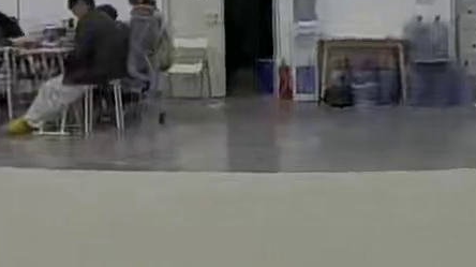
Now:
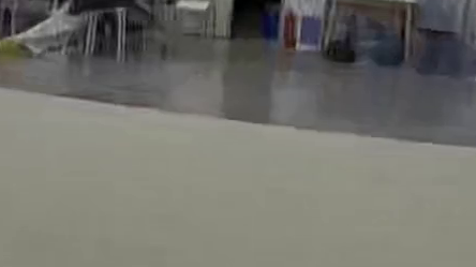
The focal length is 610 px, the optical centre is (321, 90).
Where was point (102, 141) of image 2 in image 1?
[111, 205]
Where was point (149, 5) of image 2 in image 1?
[142, 74]
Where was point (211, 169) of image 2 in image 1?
[224, 220]
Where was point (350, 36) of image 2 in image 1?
[345, 81]
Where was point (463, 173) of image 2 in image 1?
out of view
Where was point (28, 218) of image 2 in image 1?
out of view
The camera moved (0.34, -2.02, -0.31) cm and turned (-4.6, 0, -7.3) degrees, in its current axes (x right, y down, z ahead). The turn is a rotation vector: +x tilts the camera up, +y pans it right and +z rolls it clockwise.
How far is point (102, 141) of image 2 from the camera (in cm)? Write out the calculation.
In image 1: (111, 205)
Lens distortion: too large to triangulate
Depth by eye ≈ 118.6 cm
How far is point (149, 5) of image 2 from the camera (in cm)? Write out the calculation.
In image 1: (142, 74)
Lens distortion: too large to triangulate
Depth by eye ≈ 535.9 cm
